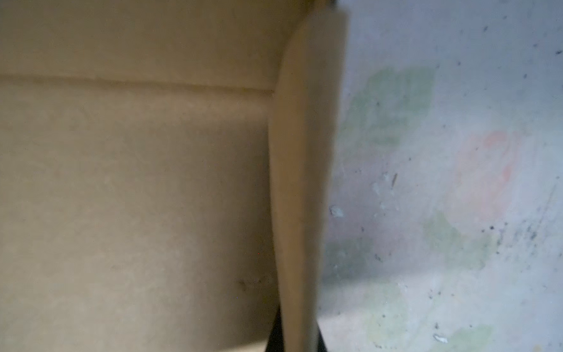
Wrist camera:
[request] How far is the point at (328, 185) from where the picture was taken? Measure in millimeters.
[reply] About 89 mm from the camera.
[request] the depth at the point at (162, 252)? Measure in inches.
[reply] 3 in, roughly.
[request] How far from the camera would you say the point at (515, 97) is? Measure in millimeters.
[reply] The point at (515, 97) sits about 96 mm away.
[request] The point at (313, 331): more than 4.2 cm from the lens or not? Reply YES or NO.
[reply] YES
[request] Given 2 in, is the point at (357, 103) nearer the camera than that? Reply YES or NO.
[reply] NO
